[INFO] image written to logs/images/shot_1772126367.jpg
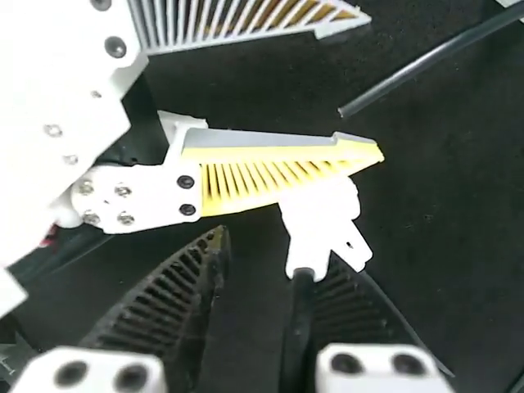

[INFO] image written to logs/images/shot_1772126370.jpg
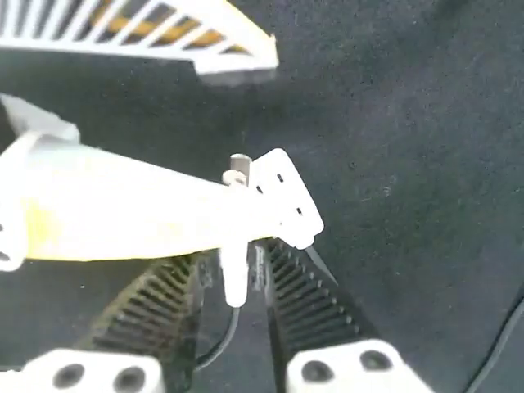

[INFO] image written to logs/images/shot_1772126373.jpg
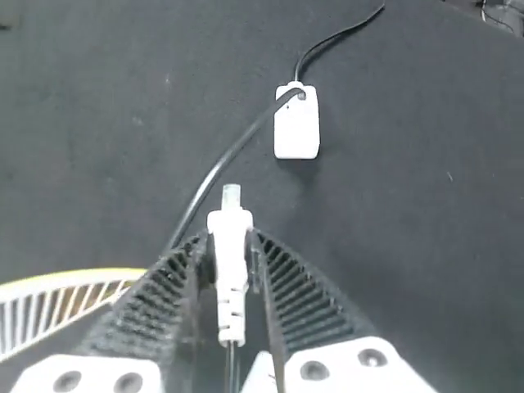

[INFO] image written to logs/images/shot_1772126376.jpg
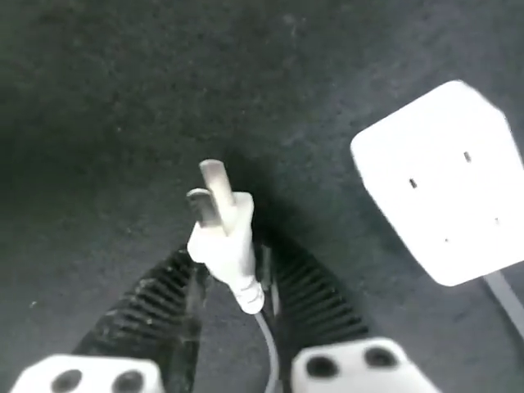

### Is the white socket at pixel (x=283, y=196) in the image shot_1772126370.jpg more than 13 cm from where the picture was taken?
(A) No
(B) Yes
(B)

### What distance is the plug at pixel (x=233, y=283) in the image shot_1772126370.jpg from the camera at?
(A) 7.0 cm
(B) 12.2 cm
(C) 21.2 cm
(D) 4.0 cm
(B)

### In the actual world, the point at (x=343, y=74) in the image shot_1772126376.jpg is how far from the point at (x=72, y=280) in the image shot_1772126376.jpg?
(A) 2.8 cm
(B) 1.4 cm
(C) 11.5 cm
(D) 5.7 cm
(C)

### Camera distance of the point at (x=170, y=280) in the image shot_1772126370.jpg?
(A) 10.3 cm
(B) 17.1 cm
(A)

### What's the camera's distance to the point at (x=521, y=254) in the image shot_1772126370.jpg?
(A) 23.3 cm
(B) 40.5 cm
(A)

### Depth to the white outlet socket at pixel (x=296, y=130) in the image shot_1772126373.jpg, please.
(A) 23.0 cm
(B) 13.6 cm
(A)

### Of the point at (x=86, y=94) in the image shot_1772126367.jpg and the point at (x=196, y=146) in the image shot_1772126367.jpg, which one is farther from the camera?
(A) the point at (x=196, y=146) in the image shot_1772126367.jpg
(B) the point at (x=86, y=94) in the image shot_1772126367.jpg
(A)

